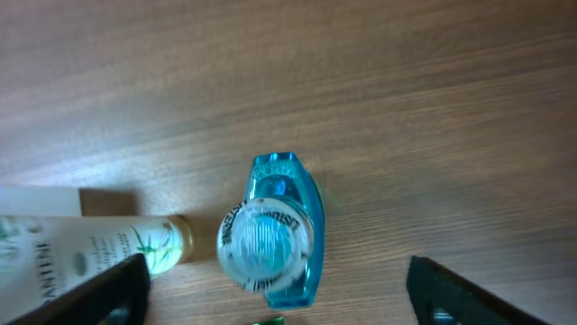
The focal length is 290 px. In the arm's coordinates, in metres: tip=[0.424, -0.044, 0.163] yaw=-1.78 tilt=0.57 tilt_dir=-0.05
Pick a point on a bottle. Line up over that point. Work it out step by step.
Bottle: at (271, 231)
Where the gripper would land: (285, 269)
Offset right in the picture ≈ -0.004 m
Offset up in the picture ≈ 0.013 m
Picture right, in the arm's axes = (cos(yaw), sin(yaw)) = (cos(-1.78), sin(-1.78)) = (-0.208, -0.978)
Picture up, in the arm's axes = (-sin(yaw), cos(yaw)) = (0.978, -0.208)
Move = offset right × picture right + offset up × picture up = -0.004 × (-0.208, -0.978) + 0.013 × (0.978, -0.208) = (0.014, 0.001) m
Target = tip + move = (0.424, -0.044) + (0.014, 0.001) = (0.438, -0.043) m
Distance to move = √(0.014² + 0.001²) = 0.014 m
Lined up to begin with (within 0.02 m)? 0.014 < 0.02, so yes
